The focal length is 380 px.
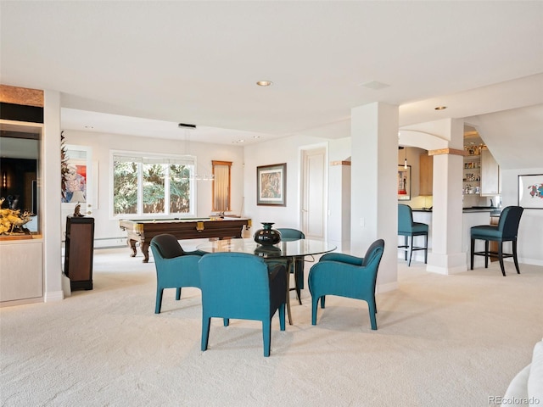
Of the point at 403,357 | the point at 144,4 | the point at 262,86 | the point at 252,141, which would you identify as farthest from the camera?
the point at 252,141

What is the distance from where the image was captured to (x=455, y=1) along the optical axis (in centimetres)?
234

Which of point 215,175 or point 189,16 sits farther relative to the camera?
point 215,175

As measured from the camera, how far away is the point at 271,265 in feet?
12.9

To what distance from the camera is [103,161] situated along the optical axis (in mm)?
8828

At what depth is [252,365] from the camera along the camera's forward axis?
2746 mm

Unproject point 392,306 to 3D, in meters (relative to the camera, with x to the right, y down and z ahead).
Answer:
(1.35, 1.15, 4.23)

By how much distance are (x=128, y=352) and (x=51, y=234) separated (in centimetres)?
218

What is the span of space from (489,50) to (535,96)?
79.1 inches

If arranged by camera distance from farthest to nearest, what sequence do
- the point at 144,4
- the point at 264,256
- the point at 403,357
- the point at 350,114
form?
the point at 350,114
the point at 264,256
the point at 403,357
the point at 144,4

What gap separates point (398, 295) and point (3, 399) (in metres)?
4.00

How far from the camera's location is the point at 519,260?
23.2ft

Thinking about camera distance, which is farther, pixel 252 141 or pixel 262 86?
pixel 252 141

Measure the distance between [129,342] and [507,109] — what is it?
19.4 ft

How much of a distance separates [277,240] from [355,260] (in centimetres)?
84

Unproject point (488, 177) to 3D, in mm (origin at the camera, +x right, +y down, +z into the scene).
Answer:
(4973, -594, 8711)

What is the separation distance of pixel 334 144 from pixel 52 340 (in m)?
6.33

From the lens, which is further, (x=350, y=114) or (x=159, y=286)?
(x=350, y=114)

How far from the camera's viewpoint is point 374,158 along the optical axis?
15.6 ft

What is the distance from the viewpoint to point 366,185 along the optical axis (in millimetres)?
4867

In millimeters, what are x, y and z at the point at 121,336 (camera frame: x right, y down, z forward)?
(-1305, 1157, 3309)

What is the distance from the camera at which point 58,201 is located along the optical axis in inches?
175

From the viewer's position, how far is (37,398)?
229cm
